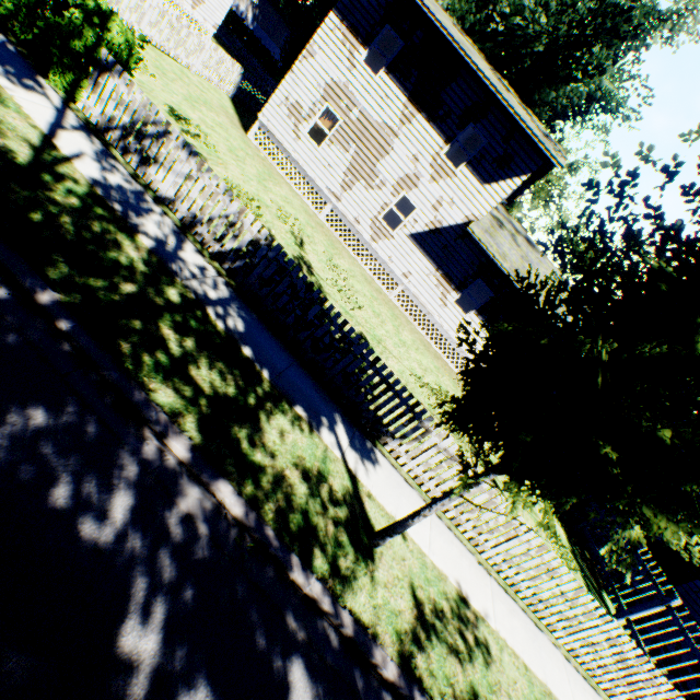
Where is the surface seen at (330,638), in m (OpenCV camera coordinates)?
(-0.21, 3.22, 3.91)

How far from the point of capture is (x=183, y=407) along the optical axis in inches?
168

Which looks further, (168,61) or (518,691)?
(168,61)

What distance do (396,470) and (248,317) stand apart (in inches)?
164

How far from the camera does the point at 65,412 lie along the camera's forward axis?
11.1 ft

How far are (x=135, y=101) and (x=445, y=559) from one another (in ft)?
33.7

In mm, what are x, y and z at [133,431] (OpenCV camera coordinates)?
(-2327, 878, 3770)

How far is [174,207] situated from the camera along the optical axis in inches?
277

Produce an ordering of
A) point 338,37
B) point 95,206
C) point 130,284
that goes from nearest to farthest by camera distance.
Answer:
point 130,284 < point 95,206 < point 338,37

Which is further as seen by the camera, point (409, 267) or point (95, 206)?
point (409, 267)

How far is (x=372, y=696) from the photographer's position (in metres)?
3.84

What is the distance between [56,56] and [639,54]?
40.8 metres

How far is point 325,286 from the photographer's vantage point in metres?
11.2

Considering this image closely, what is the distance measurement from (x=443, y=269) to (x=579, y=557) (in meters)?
12.2

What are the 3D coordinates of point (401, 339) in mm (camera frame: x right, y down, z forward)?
(2042, -408, 13758)

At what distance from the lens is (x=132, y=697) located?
8.30 ft

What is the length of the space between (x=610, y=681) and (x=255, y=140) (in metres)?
22.1

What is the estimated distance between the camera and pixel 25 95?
593cm

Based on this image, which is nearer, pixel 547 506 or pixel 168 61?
pixel 547 506

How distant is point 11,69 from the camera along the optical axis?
6105mm

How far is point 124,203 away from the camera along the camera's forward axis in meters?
6.02

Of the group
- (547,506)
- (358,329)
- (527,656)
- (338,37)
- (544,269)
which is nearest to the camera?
(547,506)

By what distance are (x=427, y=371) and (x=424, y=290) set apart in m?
4.44
